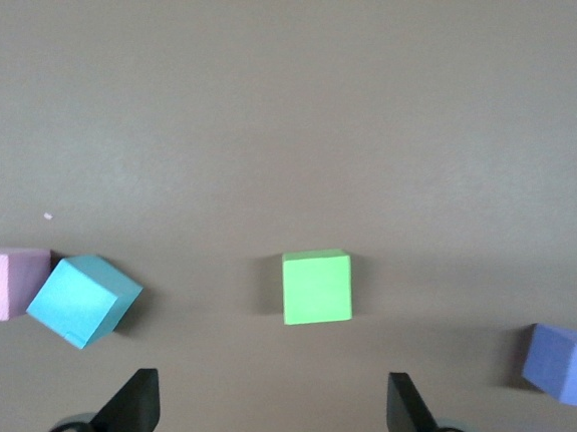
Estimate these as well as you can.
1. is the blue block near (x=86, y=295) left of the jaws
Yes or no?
yes
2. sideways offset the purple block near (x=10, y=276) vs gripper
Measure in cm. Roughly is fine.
Best guess: 25cm left.
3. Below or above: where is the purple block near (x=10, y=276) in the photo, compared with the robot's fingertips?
The purple block near (x=10, y=276) appears above the robot's fingertips in the photo.
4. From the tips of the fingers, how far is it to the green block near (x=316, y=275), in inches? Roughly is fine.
Approximately 7in.
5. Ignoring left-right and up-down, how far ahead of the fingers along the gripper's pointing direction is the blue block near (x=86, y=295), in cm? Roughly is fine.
Approx. 18cm.
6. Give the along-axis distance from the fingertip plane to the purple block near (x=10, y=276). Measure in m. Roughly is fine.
Around 0.18m to go.
